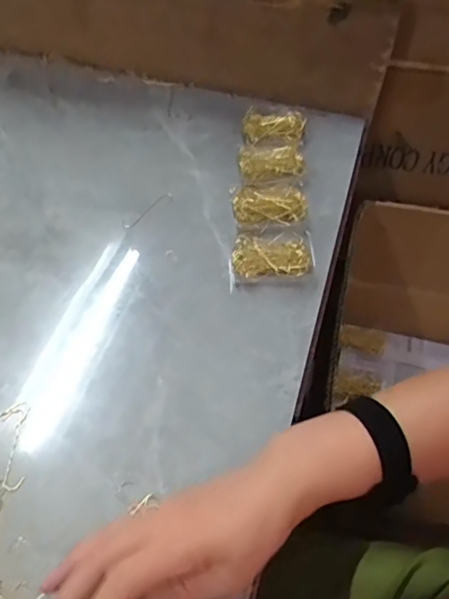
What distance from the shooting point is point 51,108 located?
2.256 feet

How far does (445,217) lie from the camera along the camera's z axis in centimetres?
68.6

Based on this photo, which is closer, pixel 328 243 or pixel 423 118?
pixel 328 243

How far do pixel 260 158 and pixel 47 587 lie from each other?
455mm

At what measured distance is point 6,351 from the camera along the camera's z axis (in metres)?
0.463

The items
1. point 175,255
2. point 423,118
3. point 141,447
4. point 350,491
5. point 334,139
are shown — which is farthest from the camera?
point 423,118

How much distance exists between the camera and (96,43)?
728mm

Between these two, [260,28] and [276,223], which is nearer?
[276,223]

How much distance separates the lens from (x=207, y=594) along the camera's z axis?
309 millimetres

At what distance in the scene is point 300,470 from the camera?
352 mm

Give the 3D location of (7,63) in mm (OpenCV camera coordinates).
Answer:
(-291, -316, 737)

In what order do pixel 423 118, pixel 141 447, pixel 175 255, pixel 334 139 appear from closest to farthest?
1. pixel 141 447
2. pixel 175 255
3. pixel 334 139
4. pixel 423 118

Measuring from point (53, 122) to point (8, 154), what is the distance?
0.076 meters

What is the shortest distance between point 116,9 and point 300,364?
18.84 inches

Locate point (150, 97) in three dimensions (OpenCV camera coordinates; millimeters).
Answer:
(-96, -260, 710)

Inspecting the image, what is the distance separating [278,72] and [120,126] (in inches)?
8.57

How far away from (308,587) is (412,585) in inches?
3.94

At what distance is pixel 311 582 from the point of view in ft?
1.768

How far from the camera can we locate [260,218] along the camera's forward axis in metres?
0.548

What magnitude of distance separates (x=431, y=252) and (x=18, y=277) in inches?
21.57

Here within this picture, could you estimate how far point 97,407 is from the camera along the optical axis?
1.396 ft

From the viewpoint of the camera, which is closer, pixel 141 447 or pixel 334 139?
pixel 141 447

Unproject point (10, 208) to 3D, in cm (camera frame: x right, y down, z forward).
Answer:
(-22.4, -9.5, 57.3)
